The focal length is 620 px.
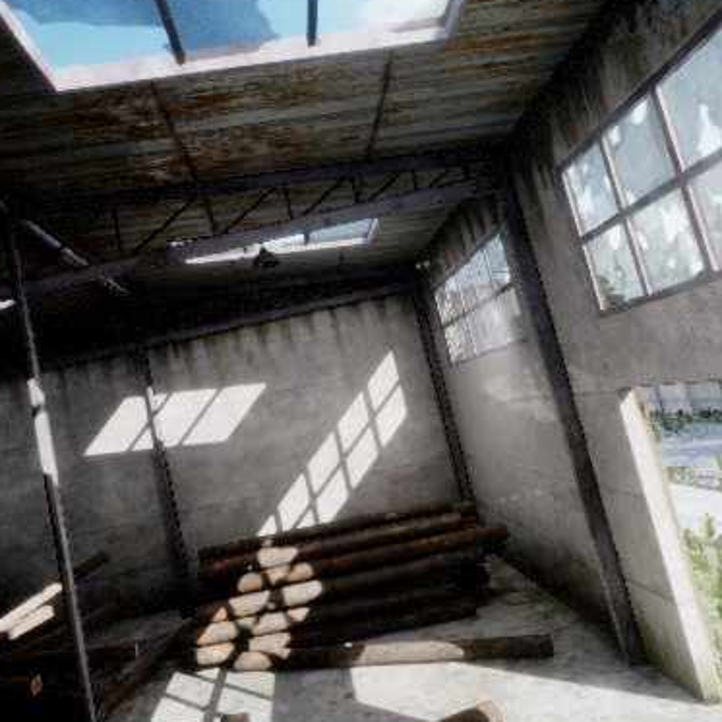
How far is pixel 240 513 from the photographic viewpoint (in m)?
16.9

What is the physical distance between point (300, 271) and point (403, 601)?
8.74 meters

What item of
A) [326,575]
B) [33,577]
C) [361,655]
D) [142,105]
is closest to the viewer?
[142,105]

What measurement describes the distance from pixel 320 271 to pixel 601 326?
9.87m

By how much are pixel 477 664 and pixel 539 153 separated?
7826 millimetres

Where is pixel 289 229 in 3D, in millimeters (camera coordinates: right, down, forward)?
(-1186, -2090, 9693)

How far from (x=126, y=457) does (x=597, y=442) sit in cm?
1233

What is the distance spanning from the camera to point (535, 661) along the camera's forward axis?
1024 centimetres

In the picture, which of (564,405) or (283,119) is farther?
(564,405)

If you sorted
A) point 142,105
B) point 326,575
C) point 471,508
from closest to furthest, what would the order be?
point 142,105 → point 326,575 → point 471,508

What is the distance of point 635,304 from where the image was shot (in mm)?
7798

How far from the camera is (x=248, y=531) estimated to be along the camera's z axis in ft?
55.3

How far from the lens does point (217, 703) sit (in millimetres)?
10331

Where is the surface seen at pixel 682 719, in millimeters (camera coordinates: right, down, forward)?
(3667, 4203, 8169)

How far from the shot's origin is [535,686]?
9.45 meters

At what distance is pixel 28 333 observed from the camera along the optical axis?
911 centimetres

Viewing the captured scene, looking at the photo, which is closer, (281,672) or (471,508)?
(281,672)

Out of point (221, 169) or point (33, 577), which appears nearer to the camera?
point (221, 169)

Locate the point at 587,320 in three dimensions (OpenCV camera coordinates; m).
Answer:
(2.92, -0.56, 8.87)

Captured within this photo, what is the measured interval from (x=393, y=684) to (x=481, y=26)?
931 centimetres

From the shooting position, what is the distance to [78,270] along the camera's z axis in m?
9.29

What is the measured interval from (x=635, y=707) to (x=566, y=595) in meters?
3.66

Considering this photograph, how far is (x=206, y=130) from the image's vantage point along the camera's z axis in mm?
7967
